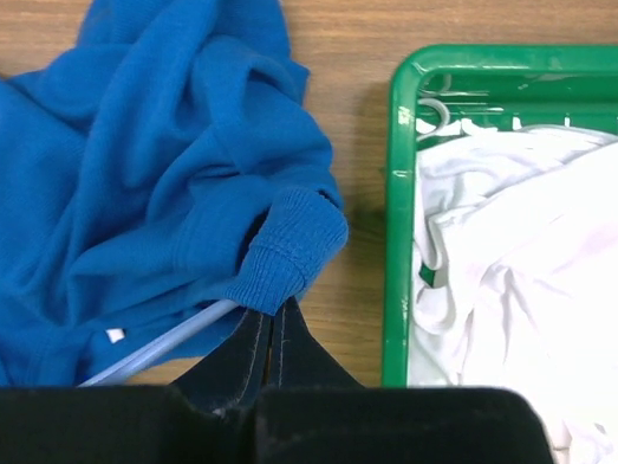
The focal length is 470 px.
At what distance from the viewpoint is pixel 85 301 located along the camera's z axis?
0.681 ft

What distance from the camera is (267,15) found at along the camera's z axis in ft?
0.70

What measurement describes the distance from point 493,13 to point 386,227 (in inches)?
5.35

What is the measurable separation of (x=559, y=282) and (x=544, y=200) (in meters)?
0.04

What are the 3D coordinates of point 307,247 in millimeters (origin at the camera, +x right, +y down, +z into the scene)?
(0, 5, 139)

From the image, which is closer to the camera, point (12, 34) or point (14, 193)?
point (14, 193)

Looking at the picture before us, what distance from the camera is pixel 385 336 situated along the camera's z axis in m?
0.21

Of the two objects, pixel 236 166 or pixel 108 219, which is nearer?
pixel 236 166

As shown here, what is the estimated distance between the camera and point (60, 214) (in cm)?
20.4

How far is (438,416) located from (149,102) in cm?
18.8

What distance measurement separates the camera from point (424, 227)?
0.830 ft

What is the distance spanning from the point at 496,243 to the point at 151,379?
21.2 centimetres

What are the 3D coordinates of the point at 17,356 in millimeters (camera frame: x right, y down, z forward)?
(-162, 69, 248)

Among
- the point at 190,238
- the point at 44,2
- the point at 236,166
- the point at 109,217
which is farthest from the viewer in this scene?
the point at 44,2

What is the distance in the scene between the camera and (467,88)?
217 mm

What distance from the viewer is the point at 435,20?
0.809 ft

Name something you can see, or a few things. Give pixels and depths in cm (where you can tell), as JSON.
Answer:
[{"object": "hanger wire", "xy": [162, 343]}, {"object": "blue fabric", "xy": [138, 160], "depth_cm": 19.6}]

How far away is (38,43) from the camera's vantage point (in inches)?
9.63
